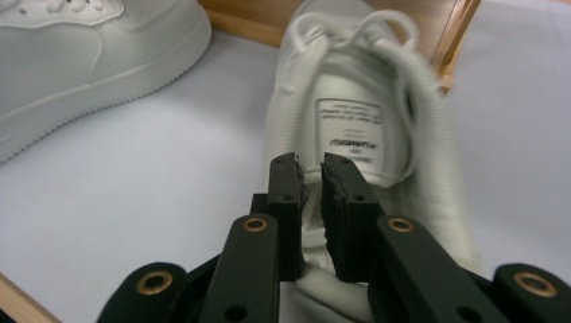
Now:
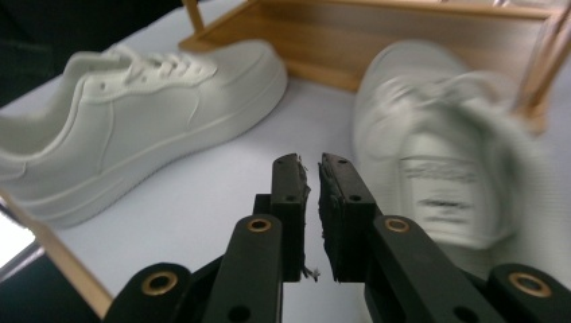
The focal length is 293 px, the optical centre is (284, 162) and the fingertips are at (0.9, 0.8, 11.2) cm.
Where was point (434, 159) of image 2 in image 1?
[347, 101]
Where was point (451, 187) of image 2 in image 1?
[361, 128]
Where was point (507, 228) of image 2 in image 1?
[412, 168]
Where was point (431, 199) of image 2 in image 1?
[343, 139]
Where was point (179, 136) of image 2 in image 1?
[82, 88]
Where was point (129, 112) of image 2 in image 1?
[8, 51]
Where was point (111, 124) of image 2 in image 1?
out of view
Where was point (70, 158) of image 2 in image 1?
out of view
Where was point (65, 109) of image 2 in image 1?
out of view
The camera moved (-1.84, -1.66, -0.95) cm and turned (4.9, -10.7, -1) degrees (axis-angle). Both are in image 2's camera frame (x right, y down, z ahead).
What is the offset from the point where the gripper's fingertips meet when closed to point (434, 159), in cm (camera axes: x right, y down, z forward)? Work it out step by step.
Same point in image 1: (347, 101)
Lens distortion: small
With the camera's turn undone = (347, 101) rotated by (-4.9, 10.7, 1) degrees = (407, 126)
Disparity in y = 126 − 159 = -33 px
Pixels from centre = 126 − 162 = -36 px
Depth = (focal length × move down − pixels from centre × move ahead) ÷ disparity = (293 × (-1.66) − (-36) × (-0.95)) ÷ (-33) = (-486.38 − 34.2) ÷ (-33) = -520.58 ÷ (-33) = 15.8 cm
Right of the camera = (x − centre x) × depth ÷ focal length = (434 − 284) × 15.8 ÷ 293 = 8.1 cm
Down from the camera = (y − centre y) × depth ÷ focal length = (159 − 162) × 15.8 ÷ 293 = -0.2 cm
From the fingertips = (right, down, depth) − fingertips = (8.1, -0.2, 15.8) − (0.9, 0.8, 11.2) = (7.2, -1.0, 4.6) cm
If I closed now, would that point be between the fingertips? no
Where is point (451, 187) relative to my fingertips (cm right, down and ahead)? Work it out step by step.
Same point in image 1: (361, 128)
Lens distortion: small
With the camera's turn undone = (361, 128) rotated by (-4.9, 10.7, 1) degrees = (423, 154)
Disparity in y = 154 − 187 = -33 px
Pixels from centre = 154 − 162 = -8 px
Depth = (focal length × move down − pixels from centre × move ahead) ÷ disparity = (293 × (-1.66) − (-8) × (-0.95)) ÷ (-33) = (-486.38 − 7.6) ÷ (-33) = -493.98 ÷ (-33) = 15.0 cm
Right of the camera = (x − centre x) × depth ÷ focal length = (451 − 284) × 15.0 ÷ 293 = 8.5 cm
Down from the camera = (y − centre y) × depth ÷ focal length = (187 − 162) × 15.0 ÷ 293 = 1.3 cm
From the fingertips = (right, down, depth) − fingertips = (8.5, 1.3, 15.0) − (0.9, 0.8, 11.2) = (7.6, 0.5, 3.8) cm
If I closed now, would that point be between the fingertips? no
